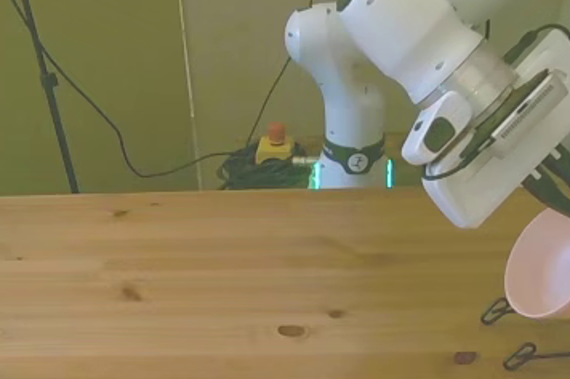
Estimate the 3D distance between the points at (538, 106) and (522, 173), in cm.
6.5
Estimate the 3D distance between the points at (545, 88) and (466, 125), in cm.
9.0
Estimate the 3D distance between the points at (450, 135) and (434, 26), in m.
0.099
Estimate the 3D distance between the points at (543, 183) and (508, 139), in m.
0.056
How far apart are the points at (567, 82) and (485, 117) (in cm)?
8.7
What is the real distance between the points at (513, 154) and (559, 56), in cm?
10.0
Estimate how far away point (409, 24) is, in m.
0.571
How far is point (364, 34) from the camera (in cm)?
59.1
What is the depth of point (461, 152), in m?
0.601
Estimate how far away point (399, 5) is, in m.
0.569
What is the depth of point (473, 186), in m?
0.609
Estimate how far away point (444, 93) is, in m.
0.584
